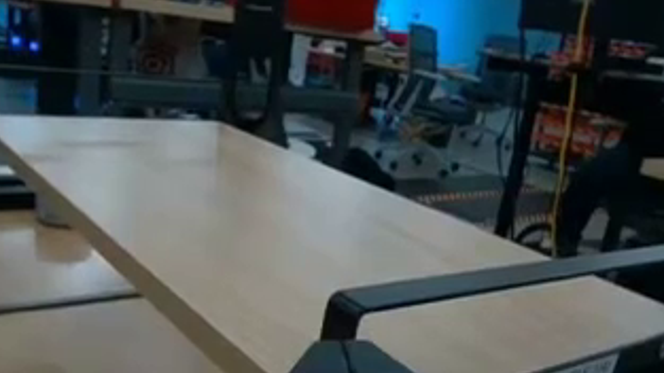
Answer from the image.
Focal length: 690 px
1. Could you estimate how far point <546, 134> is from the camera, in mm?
It's 3505 mm away.
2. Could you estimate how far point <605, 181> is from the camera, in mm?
It's 2599 mm away.
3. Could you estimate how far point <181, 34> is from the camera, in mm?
It's 2888 mm away.
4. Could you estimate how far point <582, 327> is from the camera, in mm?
It's 262 mm away.
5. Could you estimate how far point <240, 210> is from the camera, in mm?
It's 347 mm away.
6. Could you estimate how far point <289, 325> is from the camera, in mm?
It's 227 mm away.
